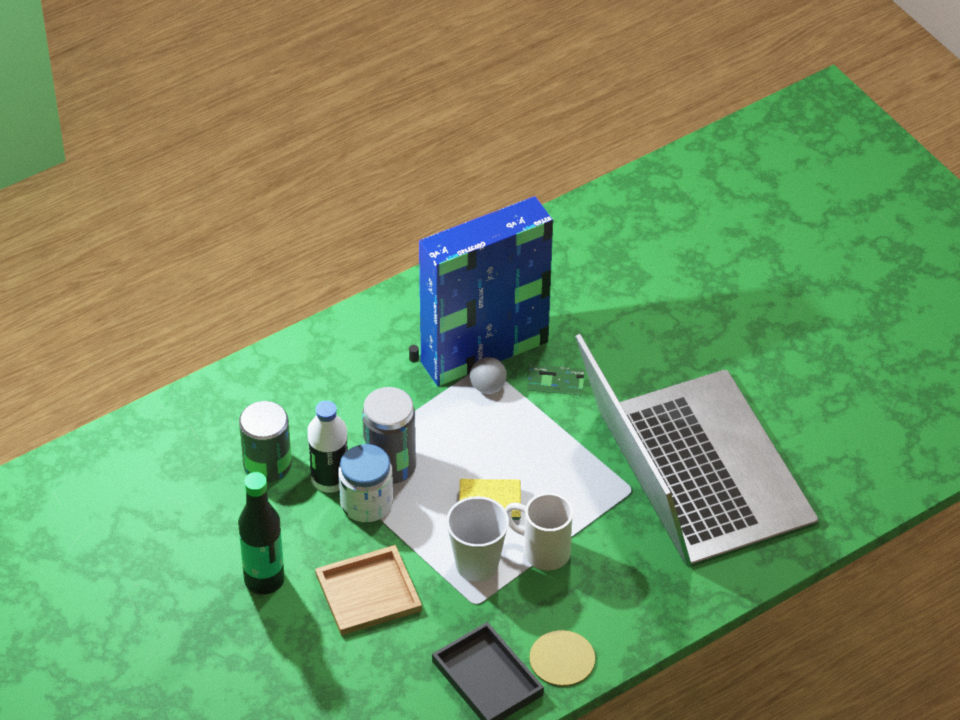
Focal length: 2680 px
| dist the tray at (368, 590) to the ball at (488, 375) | 0.41 metres |
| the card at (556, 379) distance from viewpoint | 4.18 metres |
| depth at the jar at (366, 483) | 3.92 metres |
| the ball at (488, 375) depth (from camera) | 4.11 metres |
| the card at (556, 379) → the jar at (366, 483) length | 0.41 metres |
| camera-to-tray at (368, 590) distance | 3.91 metres |
